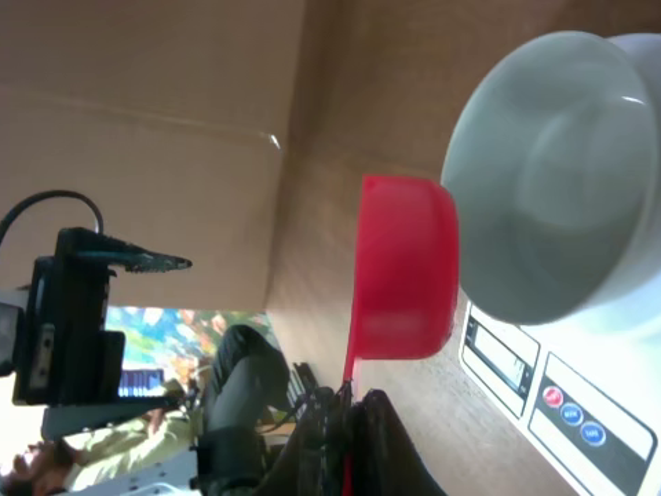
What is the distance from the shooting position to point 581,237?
202 mm

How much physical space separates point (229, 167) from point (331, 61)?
1.169ft

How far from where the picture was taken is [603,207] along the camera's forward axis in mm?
193

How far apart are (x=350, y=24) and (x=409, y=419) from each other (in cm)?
54.2

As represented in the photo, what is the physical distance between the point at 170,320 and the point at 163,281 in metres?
1.986

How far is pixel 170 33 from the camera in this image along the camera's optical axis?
2.829 feet

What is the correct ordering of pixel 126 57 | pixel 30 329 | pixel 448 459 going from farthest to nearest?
pixel 126 57
pixel 448 459
pixel 30 329

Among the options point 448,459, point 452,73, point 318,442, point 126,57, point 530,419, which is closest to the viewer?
point 318,442

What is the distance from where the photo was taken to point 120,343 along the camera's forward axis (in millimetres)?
353

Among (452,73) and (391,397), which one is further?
(391,397)

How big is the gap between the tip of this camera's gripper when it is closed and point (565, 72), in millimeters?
174

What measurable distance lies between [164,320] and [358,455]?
2.980m

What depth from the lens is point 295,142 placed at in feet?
2.981

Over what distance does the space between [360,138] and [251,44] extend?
464 millimetres

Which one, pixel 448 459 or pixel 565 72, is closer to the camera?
pixel 565 72

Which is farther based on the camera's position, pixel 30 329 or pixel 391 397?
pixel 391 397

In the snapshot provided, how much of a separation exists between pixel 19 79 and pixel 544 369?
3.139 feet

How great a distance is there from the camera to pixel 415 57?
1.504 feet

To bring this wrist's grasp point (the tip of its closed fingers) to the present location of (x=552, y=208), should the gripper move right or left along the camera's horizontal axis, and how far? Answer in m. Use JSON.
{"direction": "right", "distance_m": 0.107}

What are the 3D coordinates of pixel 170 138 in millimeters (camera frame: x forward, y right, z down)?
(920, -321, -221)

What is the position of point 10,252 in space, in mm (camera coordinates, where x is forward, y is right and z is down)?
(900, -619, 9)

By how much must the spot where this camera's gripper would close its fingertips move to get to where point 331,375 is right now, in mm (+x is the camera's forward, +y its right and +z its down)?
(526, -4, 142)

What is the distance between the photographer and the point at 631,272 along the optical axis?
0.146 m

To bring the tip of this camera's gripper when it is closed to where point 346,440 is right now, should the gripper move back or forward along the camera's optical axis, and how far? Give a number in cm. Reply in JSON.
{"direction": "back", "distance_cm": 2.0}

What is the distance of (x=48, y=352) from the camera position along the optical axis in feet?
1.006

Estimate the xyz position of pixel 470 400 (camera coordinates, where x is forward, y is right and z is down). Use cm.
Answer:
(33.5, 10.7, 11.7)

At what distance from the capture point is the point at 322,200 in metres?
0.715
